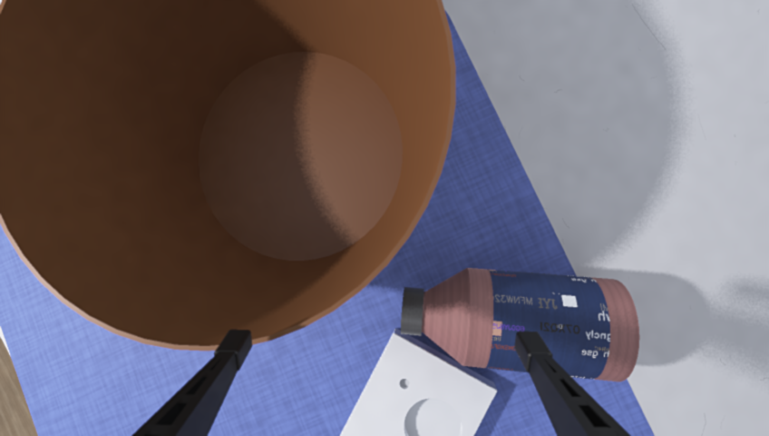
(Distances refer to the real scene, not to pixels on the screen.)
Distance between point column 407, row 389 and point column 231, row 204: 188 millimetres
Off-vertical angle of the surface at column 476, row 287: 46 deg
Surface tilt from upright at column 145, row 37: 13 deg
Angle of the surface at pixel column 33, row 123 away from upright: 7 deg
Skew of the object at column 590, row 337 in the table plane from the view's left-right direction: 4 deg
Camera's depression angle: 83 deg
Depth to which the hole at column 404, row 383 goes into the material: 4 millimetres
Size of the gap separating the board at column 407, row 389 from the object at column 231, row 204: 59 millimetres
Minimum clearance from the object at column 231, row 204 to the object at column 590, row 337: 32 millimetres
